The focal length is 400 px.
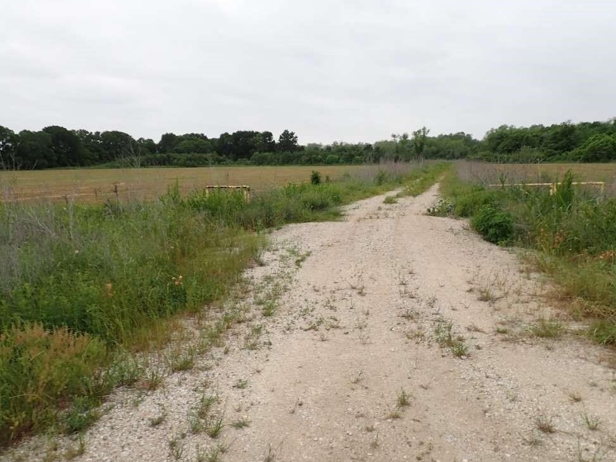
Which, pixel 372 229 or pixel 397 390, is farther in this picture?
pixel 372 229

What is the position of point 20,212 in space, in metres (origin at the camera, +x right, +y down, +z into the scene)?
(-4.10, -0.27, 5.66)

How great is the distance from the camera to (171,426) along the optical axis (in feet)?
8.77

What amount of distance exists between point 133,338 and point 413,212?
9.98m

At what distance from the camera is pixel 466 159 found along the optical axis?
48.9 m

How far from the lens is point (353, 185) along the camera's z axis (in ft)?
68.0

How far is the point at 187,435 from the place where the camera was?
259cm

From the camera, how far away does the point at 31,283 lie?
4.35 m

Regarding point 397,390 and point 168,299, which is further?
point 168,299

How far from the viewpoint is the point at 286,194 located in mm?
13342

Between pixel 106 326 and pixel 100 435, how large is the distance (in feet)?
4.91

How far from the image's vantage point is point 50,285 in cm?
427

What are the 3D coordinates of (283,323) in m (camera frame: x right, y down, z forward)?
(-0.27, 1.02, 4.44)

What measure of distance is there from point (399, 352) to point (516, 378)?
3.15 ft

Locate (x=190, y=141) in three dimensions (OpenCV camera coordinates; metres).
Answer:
(-23.53, -17.90, 79.47)

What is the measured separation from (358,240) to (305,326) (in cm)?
439

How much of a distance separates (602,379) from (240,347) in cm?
300

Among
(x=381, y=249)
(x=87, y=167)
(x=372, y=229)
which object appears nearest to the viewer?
(x=381, y=249)

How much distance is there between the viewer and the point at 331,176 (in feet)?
93.0

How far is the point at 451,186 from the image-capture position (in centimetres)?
2164

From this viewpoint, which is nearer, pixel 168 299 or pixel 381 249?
pixel 168 299

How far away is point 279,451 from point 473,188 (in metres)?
14.3

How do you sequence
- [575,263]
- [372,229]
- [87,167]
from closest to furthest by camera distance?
1. [575,263]
2. [372,229]
3. [87,167]
